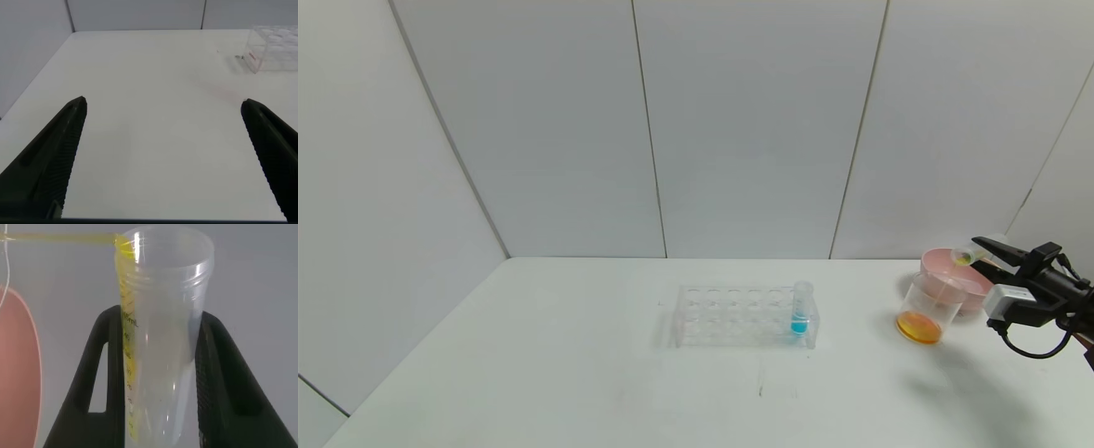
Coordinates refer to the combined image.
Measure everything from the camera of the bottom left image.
Looking at this photo, what's the depth of the spot at (220, 270) (centimeters)? Format: JSON
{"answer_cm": 30.5}
Report the depth value at the spot at (244, 294). I need it in centimeters. Format: JSON
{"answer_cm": 31.4}
distance from the spot at (78, 294) to the spot at (220, 270) (centimeters)? Format: JSON
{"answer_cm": 14.5}
Tell me the distance between the camera and the spot at (78, 294). I need it in centimeters. Format: JSON
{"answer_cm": 30.2}
Length of the straight line joining the spot at (244, 294) and the spot at (283, 319) (centimeters)? Format: JSON
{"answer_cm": 5.1}
What is the distance between the camera and the spot at (53, 372) (centimeters)? Format: JSON
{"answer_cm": 32.5}
Please tell me the depth of the spot at (109, 250) as seen from the camera. I need it in centimeters. Format: JSON
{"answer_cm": 29.2}
What's the camera's distance to the spot at (255, 353) (centimeters)? Format: JSON
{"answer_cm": 33.4}
